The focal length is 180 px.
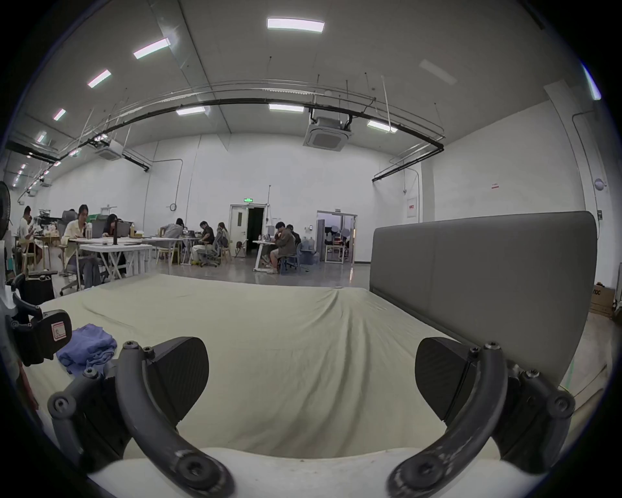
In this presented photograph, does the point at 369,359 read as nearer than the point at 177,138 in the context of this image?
Yes

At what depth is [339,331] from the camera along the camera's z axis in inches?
27.70

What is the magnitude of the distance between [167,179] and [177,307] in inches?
336.78

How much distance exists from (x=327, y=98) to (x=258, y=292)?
570.8 centimetres

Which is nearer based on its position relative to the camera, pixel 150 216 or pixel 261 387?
pixel 261 387

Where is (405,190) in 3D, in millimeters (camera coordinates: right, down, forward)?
(4504, -2796, 7761)

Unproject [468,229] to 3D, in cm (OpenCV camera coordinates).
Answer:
(64.0, -8.2, 56.5)

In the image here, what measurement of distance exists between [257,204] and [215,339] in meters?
6.960

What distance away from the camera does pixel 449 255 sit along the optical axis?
2.196 feet

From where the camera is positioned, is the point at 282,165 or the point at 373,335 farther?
the point at 282,165

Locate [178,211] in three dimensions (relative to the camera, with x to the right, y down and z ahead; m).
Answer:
(-5.565, -1.589, 6.315)

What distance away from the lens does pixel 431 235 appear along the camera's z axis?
31.29 inches

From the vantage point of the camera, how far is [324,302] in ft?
3.568

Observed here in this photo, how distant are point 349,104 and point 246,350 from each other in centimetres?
602.6

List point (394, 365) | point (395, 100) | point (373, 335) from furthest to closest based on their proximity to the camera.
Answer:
point (395, 100)
point (373, 335)
point (394, 365)

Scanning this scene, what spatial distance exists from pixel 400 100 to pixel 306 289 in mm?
6056

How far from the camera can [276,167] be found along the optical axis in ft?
22.959

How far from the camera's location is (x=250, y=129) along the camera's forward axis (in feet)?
21.152

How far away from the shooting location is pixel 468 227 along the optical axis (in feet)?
1.865

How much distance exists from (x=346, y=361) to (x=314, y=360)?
0.101 metres

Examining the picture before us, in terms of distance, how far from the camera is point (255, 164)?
6848 mm

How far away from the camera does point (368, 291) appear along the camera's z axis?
1383 millimetres

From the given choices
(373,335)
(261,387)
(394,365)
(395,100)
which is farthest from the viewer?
(395,100)
